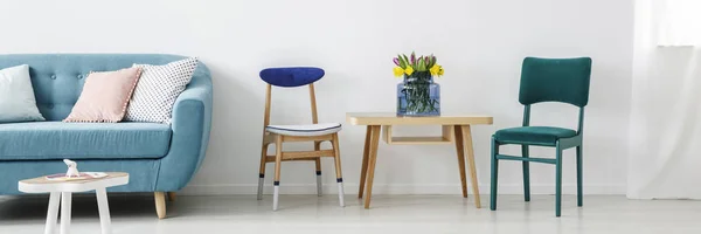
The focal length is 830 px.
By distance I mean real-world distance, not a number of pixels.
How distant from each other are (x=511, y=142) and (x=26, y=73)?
234 centimetres

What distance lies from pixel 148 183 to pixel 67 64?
3.27 ft

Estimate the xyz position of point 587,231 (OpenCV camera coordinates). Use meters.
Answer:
(0.95, 0.46, 3.35)

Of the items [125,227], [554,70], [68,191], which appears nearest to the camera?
[68,191]

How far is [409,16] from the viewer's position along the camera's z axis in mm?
4441

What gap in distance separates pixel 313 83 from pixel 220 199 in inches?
30.9

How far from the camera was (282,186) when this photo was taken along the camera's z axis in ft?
14.7

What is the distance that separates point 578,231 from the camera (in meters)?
3.35

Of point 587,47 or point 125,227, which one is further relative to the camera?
point 587,47

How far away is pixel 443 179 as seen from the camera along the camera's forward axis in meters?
4.50

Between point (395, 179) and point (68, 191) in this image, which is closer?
point (68, 191)

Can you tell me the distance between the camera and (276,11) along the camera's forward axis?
443 cm

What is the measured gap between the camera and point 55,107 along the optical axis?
162 inches

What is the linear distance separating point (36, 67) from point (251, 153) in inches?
46.0

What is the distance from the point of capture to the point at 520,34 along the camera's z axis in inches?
175

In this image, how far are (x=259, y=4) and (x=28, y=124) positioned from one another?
1353mm

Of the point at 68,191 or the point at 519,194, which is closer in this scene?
the point at 68,191

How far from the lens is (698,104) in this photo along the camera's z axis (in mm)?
4340

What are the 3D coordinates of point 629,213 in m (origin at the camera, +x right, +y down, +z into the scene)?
(1.28, 0.44, 3.83)

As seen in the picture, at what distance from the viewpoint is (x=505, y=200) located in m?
4.24

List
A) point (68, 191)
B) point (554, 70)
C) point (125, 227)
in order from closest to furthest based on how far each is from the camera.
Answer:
point (68, 191) < point (125, 227) < point (554, 70)

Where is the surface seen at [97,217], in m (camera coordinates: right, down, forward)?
(-1.13, 0.45, 3.74)

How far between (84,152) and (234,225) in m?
0.69
